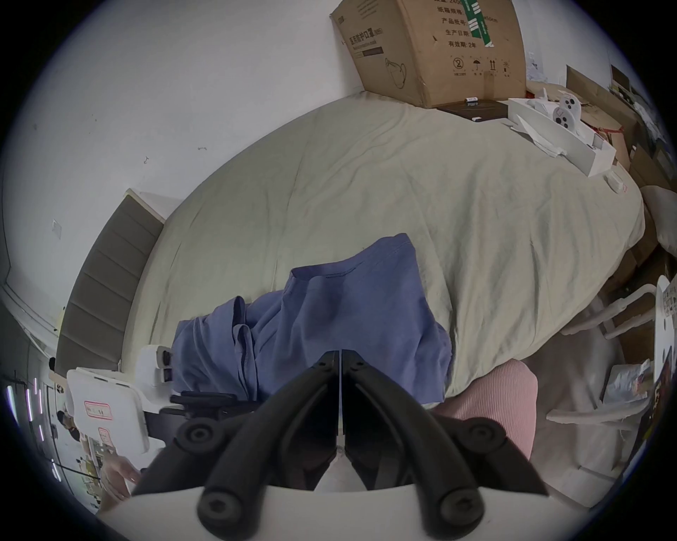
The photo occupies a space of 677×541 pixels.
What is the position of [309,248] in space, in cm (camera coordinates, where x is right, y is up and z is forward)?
(-4.3, 3.3, 29.1)

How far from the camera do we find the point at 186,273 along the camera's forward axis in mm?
430

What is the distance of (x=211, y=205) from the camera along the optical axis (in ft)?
1.97

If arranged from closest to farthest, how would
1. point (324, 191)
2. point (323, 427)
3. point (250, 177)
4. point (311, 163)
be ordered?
point (323, 427)
point (324, 191)
point (311, 163)
point (250, 177)

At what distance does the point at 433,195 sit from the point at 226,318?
331 mm

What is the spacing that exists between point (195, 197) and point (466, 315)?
1146 millimetres

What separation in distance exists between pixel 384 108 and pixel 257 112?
0.68m

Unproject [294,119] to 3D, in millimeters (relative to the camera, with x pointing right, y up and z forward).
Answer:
(-223, 771, 816)

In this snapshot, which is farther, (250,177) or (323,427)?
(250,177)

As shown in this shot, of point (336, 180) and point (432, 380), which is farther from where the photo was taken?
point (336, 180)

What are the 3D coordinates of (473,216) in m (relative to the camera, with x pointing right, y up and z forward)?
(0.176, 0.071, 0.217)

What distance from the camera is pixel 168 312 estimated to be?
38.8 cm

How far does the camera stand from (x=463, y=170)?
260 mm

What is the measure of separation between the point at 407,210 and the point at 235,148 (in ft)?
3.55

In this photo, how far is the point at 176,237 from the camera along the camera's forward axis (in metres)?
0.64

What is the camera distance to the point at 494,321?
15.5cm

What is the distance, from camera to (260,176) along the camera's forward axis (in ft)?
1.73

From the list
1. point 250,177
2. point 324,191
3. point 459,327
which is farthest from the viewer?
point 250,177

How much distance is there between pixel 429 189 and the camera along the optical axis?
26.6 centimetres

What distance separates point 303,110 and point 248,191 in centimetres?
69.4

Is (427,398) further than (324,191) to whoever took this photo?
No

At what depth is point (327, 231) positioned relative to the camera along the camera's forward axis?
29.6cm

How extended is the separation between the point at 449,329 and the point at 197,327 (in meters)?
0.33
